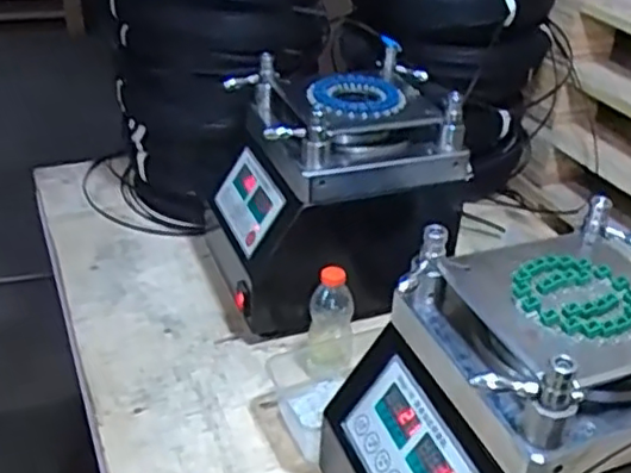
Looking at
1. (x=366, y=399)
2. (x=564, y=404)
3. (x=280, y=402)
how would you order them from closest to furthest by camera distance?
(x=564, y=404) < (x=366, y=399) < (x=280, y=402)

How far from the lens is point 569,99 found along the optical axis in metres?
1.327

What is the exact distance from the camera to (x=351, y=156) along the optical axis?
2.918 ft

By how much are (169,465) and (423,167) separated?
1.448 ft

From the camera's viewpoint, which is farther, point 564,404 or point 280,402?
point 280,402

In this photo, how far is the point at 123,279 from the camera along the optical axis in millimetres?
1064

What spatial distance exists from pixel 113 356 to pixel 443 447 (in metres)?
0.489

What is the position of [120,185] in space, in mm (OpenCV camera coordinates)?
(-309, -81, 1229)

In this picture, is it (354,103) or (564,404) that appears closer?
(564,404)

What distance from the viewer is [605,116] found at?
1352 mm

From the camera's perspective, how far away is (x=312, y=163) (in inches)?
33.51

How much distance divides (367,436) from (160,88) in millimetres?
678

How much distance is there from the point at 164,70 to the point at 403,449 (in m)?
0.706

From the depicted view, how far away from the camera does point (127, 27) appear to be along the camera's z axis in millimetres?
1118

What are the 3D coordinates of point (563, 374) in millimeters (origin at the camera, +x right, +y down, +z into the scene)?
(164, 91, 482)

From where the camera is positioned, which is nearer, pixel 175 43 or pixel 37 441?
pixel 175 43

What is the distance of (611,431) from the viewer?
0.523 metres

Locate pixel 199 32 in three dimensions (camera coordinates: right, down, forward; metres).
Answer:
(-0.156, -0.275, 1.048)

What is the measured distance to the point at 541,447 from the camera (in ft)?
1.639

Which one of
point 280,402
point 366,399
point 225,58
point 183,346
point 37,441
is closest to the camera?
point 366,399

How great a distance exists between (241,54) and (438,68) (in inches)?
11.61

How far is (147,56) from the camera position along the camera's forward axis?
111.7 centimetres

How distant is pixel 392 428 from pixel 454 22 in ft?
2.402
